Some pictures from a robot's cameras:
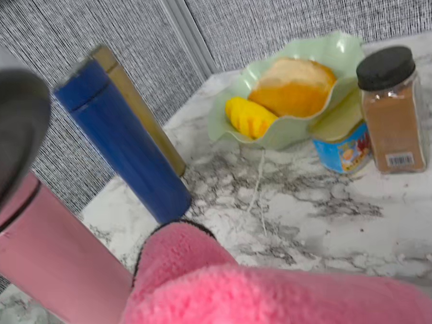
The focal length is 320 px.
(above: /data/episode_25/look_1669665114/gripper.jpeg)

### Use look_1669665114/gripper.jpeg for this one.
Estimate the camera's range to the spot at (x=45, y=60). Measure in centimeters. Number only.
64.6

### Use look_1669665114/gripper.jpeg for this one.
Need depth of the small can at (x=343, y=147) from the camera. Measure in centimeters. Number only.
34.1

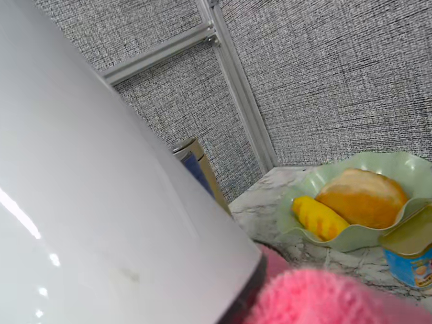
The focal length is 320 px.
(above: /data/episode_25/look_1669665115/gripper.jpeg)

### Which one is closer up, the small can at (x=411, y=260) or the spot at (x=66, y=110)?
spot at (x=66, y=110)

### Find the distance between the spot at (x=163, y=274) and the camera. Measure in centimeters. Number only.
5.8

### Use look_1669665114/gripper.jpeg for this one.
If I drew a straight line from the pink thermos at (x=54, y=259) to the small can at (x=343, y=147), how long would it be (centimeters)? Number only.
28.6

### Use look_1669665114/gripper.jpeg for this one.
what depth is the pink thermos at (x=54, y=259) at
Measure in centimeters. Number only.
21.7

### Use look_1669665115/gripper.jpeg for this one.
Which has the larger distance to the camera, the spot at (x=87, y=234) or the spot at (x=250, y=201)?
spot at (x=250, y=201)

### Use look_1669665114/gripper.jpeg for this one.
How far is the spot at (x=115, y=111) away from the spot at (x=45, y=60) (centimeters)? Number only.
37.6

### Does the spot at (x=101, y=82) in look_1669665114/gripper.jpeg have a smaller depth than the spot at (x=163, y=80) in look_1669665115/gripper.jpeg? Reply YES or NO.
YES

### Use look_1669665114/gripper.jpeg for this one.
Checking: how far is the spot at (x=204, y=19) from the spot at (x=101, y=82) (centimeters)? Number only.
53.7

